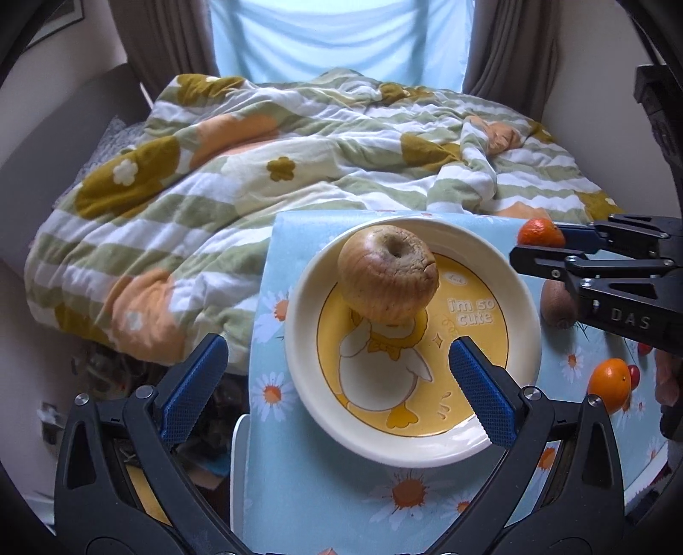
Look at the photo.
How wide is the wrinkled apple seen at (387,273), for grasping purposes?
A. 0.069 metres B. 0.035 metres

A

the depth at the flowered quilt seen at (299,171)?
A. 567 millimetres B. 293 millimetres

A

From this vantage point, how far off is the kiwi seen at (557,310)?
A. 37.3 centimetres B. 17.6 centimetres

B

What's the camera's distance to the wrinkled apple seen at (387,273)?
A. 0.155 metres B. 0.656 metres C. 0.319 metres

A

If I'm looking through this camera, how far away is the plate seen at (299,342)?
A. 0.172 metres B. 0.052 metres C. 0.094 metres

A

